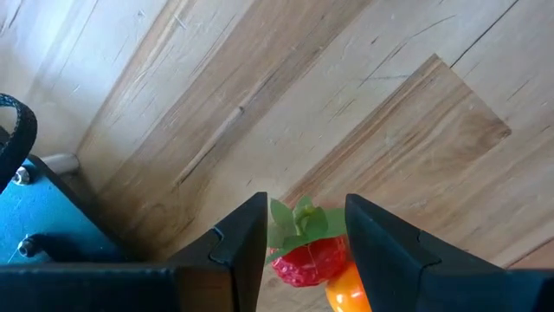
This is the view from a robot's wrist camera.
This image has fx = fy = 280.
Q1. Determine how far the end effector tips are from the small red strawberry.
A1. ~1.8 cm.

